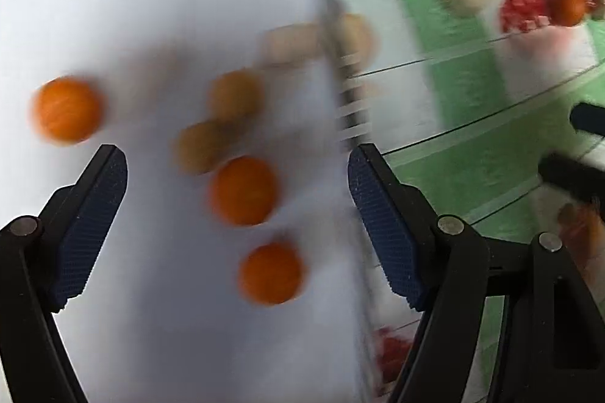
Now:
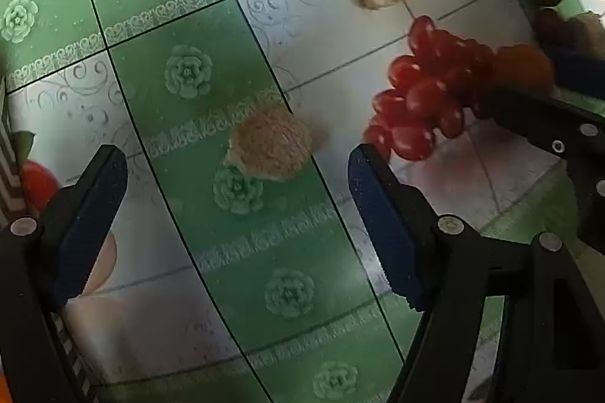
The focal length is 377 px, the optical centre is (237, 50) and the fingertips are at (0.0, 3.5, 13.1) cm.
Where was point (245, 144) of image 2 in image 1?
out of view
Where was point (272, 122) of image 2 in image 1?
out of view
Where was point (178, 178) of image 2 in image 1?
[415, 7]
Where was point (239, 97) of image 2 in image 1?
out of view
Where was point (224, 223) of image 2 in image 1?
[438, 37]
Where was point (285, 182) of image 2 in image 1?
[465, 22]
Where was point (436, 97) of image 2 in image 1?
[530, 4]
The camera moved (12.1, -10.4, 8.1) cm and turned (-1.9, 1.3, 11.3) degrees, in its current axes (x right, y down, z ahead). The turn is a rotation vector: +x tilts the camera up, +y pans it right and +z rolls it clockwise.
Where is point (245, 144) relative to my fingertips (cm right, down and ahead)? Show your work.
Match in image 1: out of view, so can't triangulate
Estimated depth ≈ 12.2 cm
Right of the camera = (x - centre x) × depth / focal length = (245 - 237) × 12.2 / 377 = 0.3 cm
Down from the camera = (y - centre y) × depth / focal length = (144 - 50) × 12.2 / 377 = 3.0 cm
Offset = (right, down, depth) - fingertips = (0.3, 3.0, 12.2) - (0.0, 3.5, 13.1) = (0.3, -0.5, -0.9) cm
Would closing now pinch that exact spot? yes
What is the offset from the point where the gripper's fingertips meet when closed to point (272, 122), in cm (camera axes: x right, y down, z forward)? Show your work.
Match in image 1: out of view, so can't triangulate
Estimated depth ≈ 12.5 cm
Right of the camera = (x - centre x) × depth / focal length = (272 - 237) × 12.5 / 377 = 1.2 cm
Down from the camera = (y - centre y) × depth / focal length = (122 - 50) × 12.5 / 377 = 2.4 cm
Offset = (right, down, depth) - fingertips = (1.2, 2.4, 12.5) - (0.0, 3.5, 13.1) = (1.2, -1.1, -0.6) cm
Would closing now pinch that exact spot? maybe
